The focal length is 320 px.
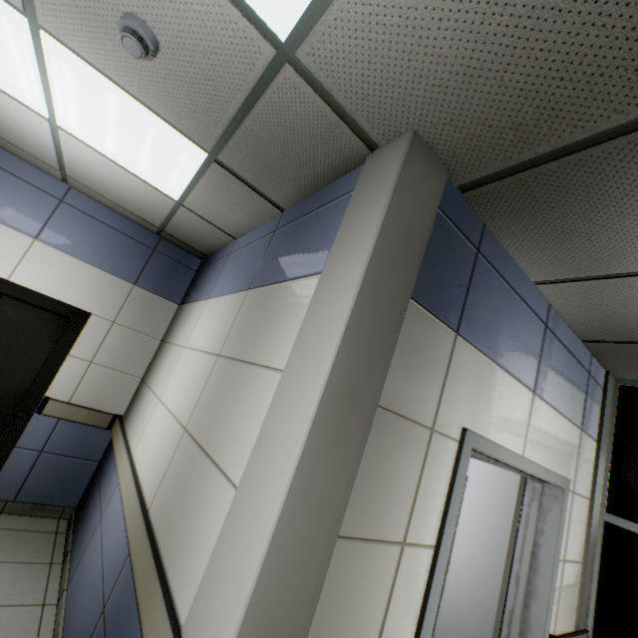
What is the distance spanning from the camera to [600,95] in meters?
1.07

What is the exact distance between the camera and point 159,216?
11.2 ft

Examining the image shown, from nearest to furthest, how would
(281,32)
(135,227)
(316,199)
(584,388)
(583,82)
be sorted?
1. (583,82)
2. (281,32)
3. (316,199)
4. (584,388)
5. (135,227)

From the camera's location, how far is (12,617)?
2.19 meters

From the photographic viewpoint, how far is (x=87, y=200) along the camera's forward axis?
3611mm

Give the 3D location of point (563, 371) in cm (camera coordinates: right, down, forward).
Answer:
(190, 41, 247)

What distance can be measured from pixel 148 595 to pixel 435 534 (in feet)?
4.25

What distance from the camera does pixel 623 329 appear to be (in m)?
2.31

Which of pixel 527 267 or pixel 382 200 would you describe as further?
pixel 527 267

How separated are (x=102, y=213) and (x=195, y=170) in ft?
6.84

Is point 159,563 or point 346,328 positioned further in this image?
point 159,563

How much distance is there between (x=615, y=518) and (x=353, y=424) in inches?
125

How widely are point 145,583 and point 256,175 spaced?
7.51 feet

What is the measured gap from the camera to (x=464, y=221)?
1.70 metres

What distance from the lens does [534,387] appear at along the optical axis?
2.17 m

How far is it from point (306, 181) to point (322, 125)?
465mm

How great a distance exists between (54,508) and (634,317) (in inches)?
216

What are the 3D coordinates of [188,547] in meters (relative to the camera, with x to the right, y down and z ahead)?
(-0.56, 0.98, 1.37)

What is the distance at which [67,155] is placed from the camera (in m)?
2.84

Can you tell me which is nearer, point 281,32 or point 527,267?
point 281,32

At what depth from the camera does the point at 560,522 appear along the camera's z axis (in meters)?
2.31

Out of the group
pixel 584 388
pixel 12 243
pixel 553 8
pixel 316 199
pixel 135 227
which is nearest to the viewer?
pixel 553 8

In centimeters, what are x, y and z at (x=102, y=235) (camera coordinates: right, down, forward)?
(-251, -96, 369)
